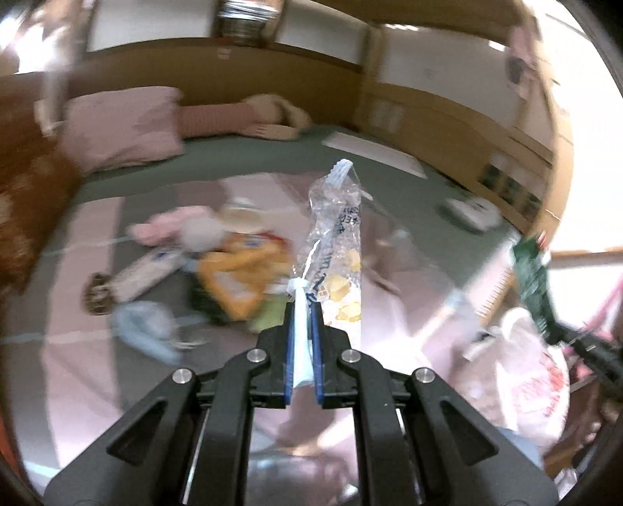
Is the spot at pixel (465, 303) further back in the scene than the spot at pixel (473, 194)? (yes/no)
no

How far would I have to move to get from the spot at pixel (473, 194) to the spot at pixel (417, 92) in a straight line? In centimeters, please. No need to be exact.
72 centimetres

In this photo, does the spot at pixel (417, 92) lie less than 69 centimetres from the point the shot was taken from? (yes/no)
no

